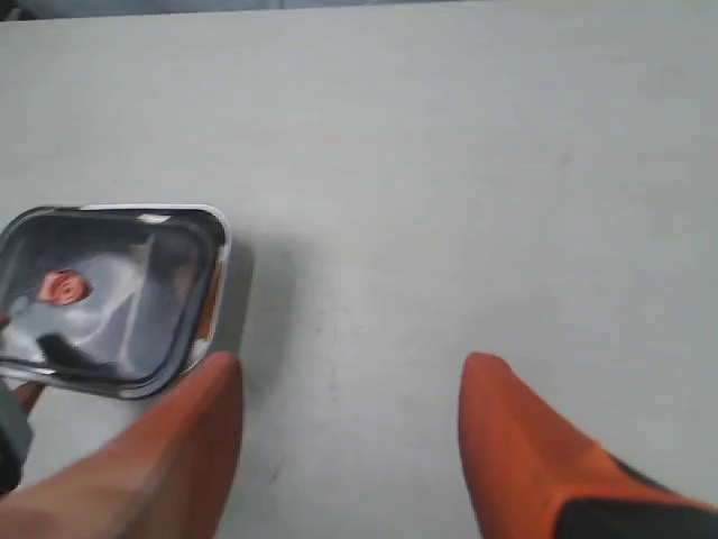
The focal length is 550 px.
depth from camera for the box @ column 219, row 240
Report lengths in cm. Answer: About 44.7 cm
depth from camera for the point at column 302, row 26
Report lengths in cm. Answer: About 60.7 cm
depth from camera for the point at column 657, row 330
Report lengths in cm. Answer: About 39.4 cm
